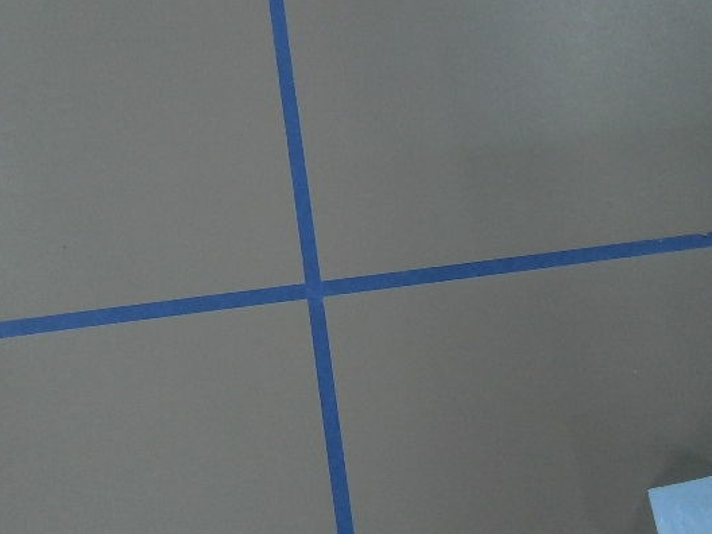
Input: Along the viewing direction, how far away is the surface at <406, 60>?
Output: 0.430 m.
Input: Along the viewing direction, how far away is the surface at <88, 139>?
Output: 0.397 m.
Input: Along the viewing direction, how far away is the surface at <560, 259>?
Output: 0.420 m.
Input: Along the viewing direction, how far away is the surface at <422, 403>?
Output: 0.395 m.
Input: Along the viewing direction, how far away is the surface at <146, 514>?
Output: 0.366 m.
Input: Along the viewing direction, how far away is the surface at <588, 425>?
Output: 0.405 m.
Input: Distance from camera to the surface at <239, 494>: does it exceed 0.6 m? (Y/N)
Output: N.
Input: Work out how far the surface at <406, 60> is from the surface at <146, 514>.
Output: 0.336 m.
